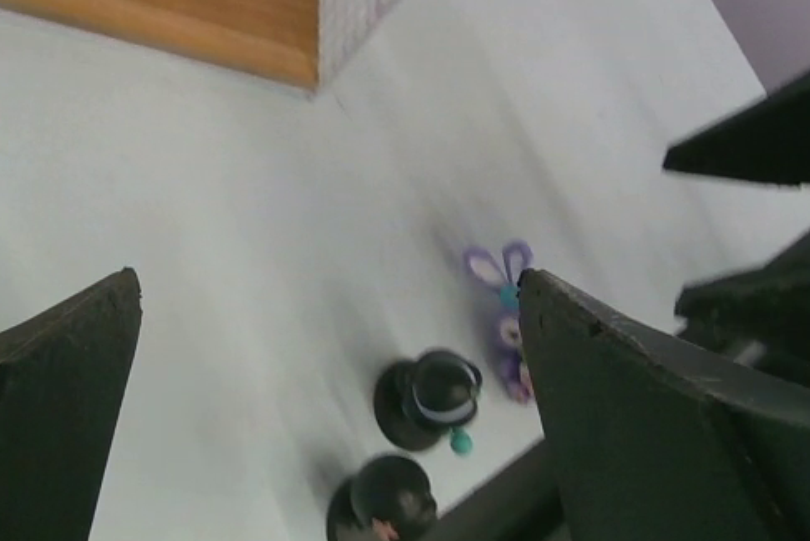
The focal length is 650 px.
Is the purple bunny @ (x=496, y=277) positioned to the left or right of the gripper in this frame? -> Pretty sure it's right.
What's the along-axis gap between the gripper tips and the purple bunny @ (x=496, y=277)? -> 123 mm from the fingertips.
